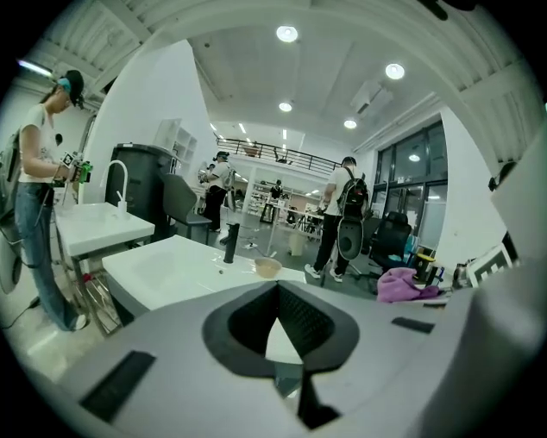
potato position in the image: not in view
pixel x=342, y=119 distance from viewpoint: 12.8 feet
the bowl distance to camera: 1.5 feet
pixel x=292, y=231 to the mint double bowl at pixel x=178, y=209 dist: not found
